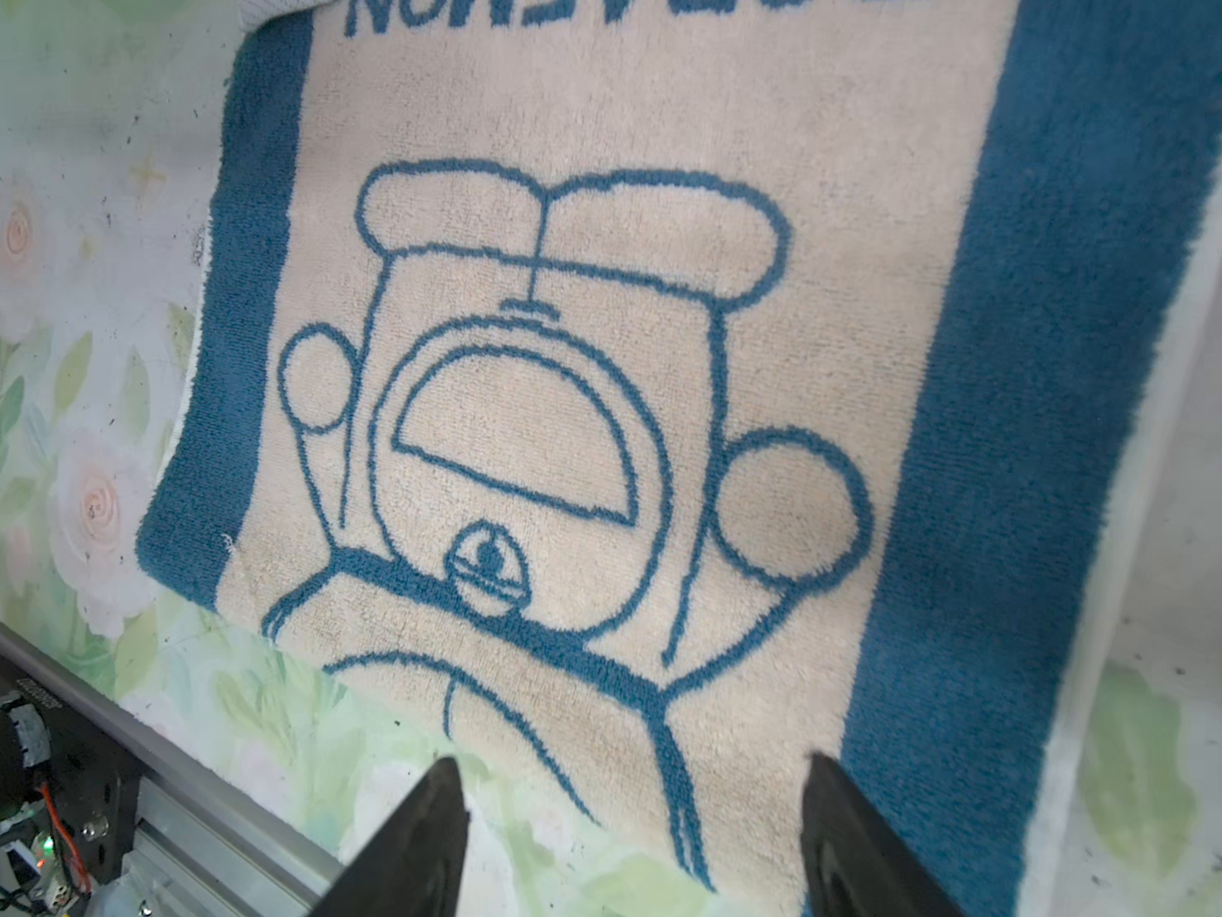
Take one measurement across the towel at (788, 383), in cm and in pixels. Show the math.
Actual size ~ 35.3 cm
Edges: (210, 267), (1149, 457)
Apparent size = sqrt((1149 - 210)**2 + (457 - 267)**2) = 958 px
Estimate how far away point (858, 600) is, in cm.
15.9
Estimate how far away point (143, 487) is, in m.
0.30
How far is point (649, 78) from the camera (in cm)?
17.6
